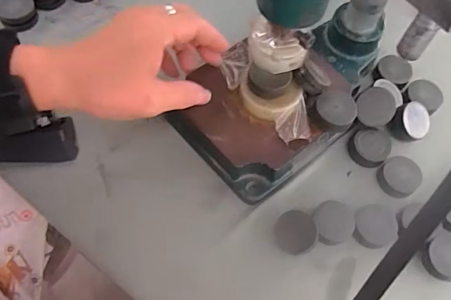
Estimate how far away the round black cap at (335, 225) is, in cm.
33.2
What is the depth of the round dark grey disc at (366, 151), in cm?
36.5
